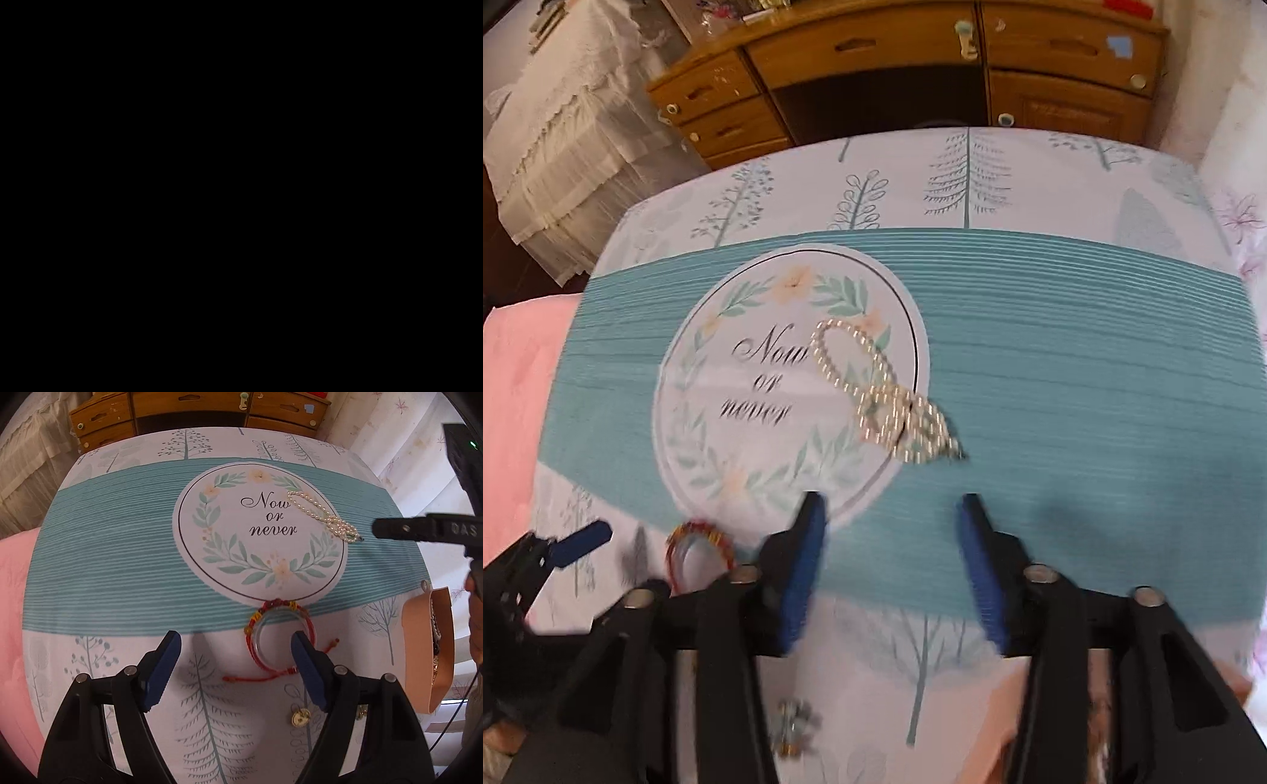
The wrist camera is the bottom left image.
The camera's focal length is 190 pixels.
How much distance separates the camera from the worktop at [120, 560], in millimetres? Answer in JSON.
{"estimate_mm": 153}
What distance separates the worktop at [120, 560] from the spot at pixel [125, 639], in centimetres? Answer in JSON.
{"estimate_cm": 7.5}
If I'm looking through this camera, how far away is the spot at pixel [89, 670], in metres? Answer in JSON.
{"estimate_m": 0.113}
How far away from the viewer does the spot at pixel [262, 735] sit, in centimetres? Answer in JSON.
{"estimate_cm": 11.5}
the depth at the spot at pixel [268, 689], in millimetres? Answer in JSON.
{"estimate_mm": 131}
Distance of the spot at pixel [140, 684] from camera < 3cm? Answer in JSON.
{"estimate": false}
